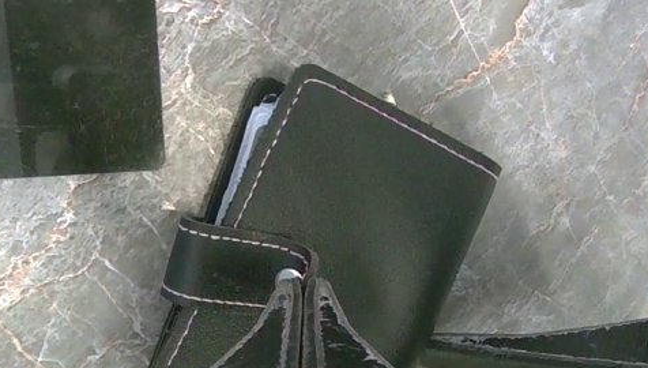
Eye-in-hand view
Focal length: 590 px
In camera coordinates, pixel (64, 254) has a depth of 15cm.
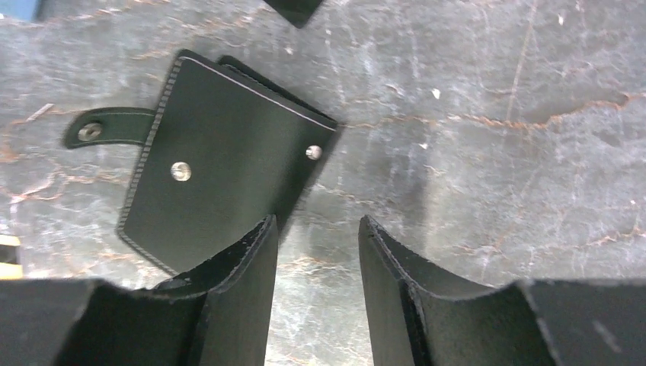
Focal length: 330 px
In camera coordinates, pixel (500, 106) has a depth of 15cm.
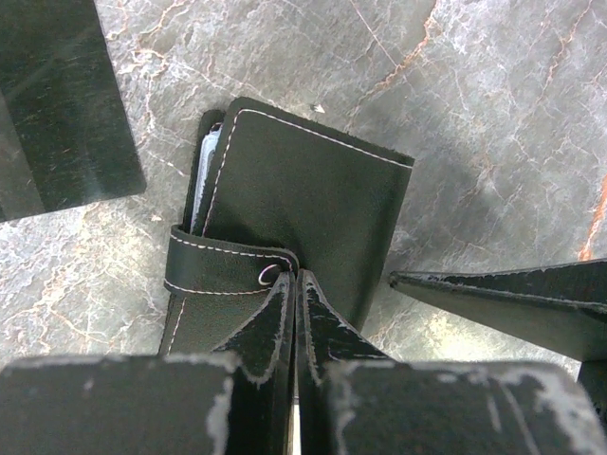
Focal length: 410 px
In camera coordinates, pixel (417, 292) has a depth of 16cm.
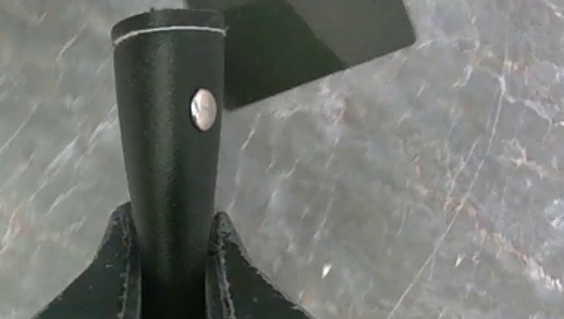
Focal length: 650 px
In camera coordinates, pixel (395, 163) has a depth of 26cm.
